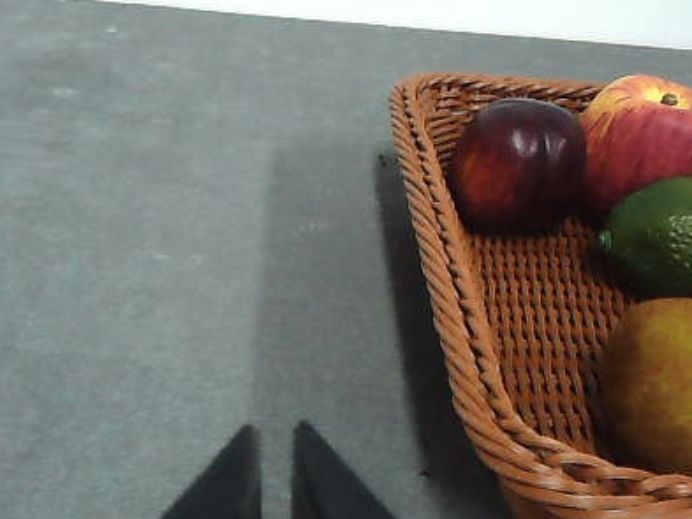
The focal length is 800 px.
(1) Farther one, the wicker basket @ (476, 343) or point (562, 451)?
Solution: The wicker basket @ (476, 343)
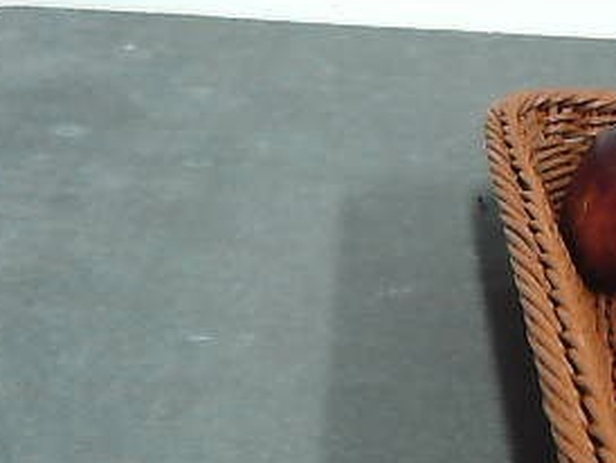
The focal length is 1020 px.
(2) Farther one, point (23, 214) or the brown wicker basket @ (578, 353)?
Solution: Point (23, 214)
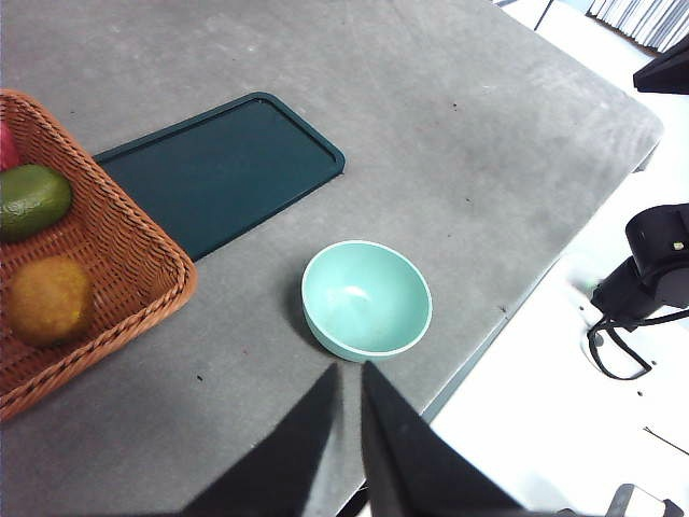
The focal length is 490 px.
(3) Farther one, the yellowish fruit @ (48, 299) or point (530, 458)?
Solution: Point (530, 458)
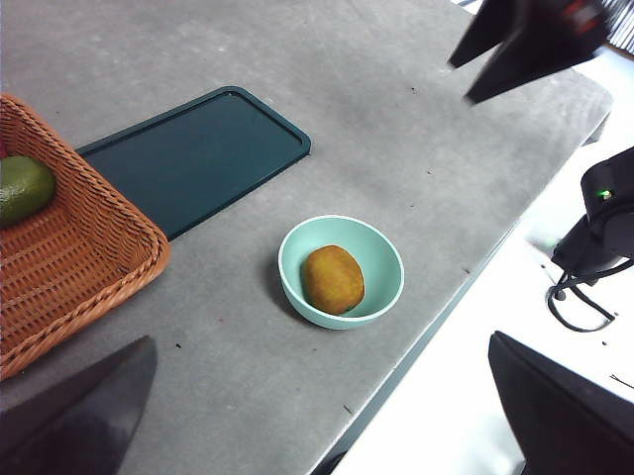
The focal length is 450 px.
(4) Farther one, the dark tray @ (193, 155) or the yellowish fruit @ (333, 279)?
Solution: The dark tray
